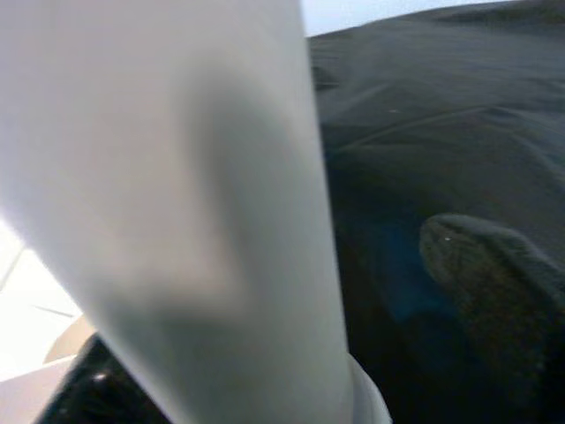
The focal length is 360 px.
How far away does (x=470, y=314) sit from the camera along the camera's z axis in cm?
8.0

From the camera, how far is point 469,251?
79 mm

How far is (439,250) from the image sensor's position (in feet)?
0.296

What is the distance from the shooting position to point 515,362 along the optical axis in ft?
0.225

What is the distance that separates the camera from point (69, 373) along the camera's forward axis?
2.56 inches

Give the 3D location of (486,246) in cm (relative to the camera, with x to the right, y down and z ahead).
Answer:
(4.3, 0.8, 7.4)

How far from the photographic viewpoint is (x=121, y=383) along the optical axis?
0.065m

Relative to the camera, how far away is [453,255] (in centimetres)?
8.5

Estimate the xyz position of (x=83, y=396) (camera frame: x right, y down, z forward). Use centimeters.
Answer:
(-3.4, 3.2, 6.0)

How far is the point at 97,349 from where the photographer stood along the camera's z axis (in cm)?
6.7

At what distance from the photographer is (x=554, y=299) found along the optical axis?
0.201 feet

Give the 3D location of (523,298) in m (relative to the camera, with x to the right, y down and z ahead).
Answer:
(0.045, 0.017, 0.066)
